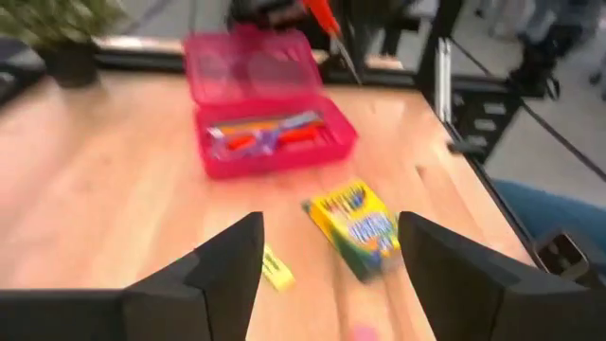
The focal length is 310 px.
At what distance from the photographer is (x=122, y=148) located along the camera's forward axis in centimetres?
42.3

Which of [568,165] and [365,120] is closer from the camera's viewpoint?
[365,120]

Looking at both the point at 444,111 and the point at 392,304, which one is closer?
the point at 392,304

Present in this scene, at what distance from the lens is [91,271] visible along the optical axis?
286mm

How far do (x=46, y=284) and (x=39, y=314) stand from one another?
322 mm

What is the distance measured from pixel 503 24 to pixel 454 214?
15.811 feet

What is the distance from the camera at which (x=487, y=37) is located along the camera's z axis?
3.759m

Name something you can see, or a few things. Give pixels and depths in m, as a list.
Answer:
- open pink case [285,164]: 0.404 m

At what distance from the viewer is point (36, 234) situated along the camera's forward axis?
31.0 centimetres

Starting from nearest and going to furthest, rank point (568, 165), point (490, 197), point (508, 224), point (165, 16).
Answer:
1. point (508, 224)
2. point (490, 197)
3. point (568, 165)
4. point (165, 16)

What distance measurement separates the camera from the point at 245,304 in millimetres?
86

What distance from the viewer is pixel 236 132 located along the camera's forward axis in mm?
452

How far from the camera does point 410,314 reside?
0.283m

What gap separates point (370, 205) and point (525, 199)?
0.464 m

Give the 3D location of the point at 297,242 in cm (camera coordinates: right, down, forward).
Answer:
(-0.8, 7.5, 33.2)

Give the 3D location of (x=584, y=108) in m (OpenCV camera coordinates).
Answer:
(2.400, -0.557, 2.606)

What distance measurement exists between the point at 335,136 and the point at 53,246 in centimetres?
36.8

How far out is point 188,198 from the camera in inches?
14.42
